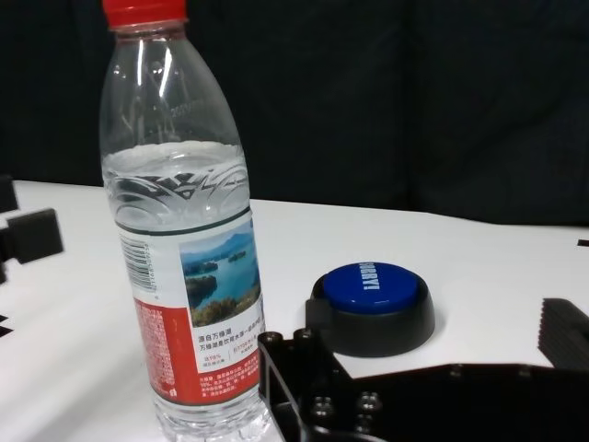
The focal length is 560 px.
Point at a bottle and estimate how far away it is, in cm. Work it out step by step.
Location: (175, 172)
Opposite edges: (118, 227), (250, 211)
Size in the image = sqrt((250 - 118)^2 + (227 - 211)^2) = 133 px
Physical size ≈ 5.8 cm
Depth = focal length * physical size / size in the image = 560 * 5.8 / 133 = 24.4 cm
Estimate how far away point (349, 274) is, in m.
0.389
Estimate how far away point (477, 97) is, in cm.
52.9
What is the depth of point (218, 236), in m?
0.240
